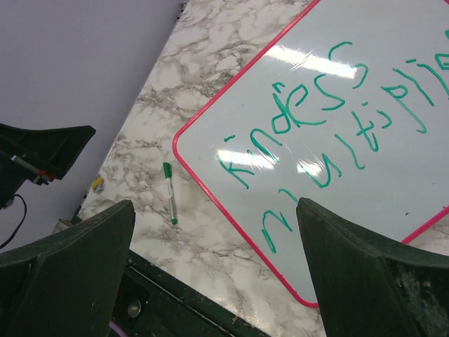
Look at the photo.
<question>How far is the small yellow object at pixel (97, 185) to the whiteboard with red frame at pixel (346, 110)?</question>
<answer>60 cm</answer>
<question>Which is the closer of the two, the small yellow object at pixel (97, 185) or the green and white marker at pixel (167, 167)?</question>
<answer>The green and white marker</answer>
